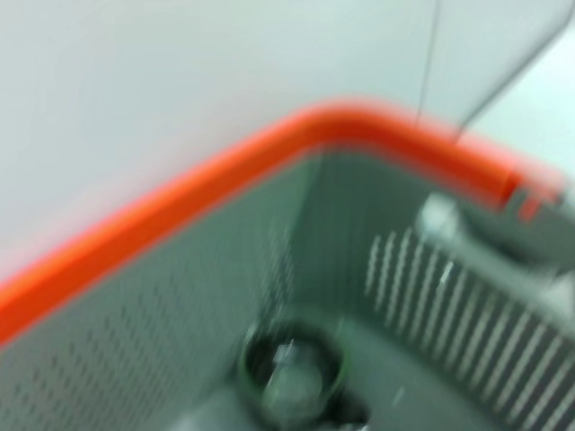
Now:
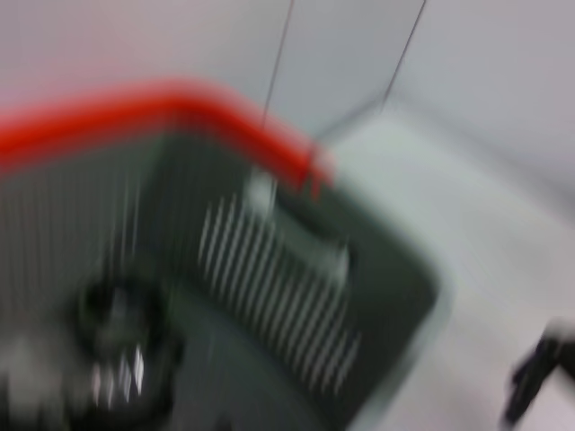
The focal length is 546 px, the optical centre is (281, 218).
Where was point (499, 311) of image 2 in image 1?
out of view
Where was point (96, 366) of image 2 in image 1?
out of view
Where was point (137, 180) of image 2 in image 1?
[281, 220]
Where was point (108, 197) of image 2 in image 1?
[252, 249]
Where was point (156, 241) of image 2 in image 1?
[314, 279]
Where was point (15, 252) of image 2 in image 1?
[164, 336]
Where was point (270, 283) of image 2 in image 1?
[469, 322]
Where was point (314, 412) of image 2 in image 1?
out of view
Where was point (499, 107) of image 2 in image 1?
out of view
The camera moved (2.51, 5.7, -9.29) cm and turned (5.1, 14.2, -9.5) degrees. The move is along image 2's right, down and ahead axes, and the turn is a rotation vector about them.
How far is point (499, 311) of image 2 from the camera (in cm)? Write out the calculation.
Same point in image 1: out of view, so can't triangulate
Depth ≈ 59.1 cm
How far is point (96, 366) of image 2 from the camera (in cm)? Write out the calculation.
Same point in image 1: out of view, so can't triangulate
Depth ≈ 42.6 cm
